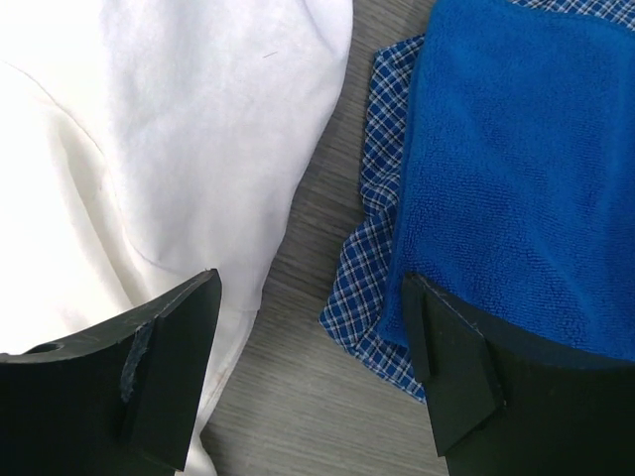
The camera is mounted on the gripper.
Say the depth of the blue shirt at pixel <526, 170>.
about 14.6 centimeters
Give the 3D distance separating the blue-checked shirt at pixel <372, 278> and the blue shirt at pixel <526, 170>.
about 7.2 centimeters
camera to the blue-checked shirt at pixel <372, 278> distance pls
about 15.9 centimeters
Is the spot at <456, 109> farther from the camera than the spot at <374, 141>?
no
Depth to the spot at <445, 102>, please.
about 14.9 centimeters
distance camera the spot at <300, 48>
about 15.2 centimeters
